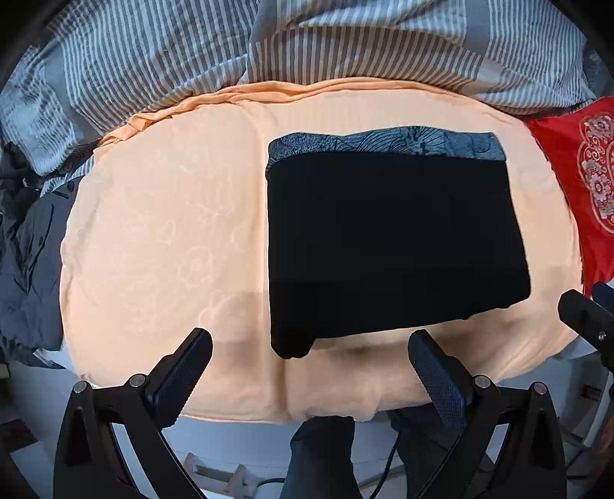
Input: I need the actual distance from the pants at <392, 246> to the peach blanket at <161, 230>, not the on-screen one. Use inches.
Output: About 11.0 inches.
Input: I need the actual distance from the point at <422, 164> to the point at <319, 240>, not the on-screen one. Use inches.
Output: About 4.8 inches.
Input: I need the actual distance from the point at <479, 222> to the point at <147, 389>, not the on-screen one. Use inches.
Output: About 10.3 inches.
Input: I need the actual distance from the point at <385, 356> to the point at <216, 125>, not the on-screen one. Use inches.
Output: About 15.5 inches.
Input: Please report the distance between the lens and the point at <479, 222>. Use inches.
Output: About 7.0 inches.
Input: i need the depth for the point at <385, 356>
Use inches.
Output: About 9.3 inches.
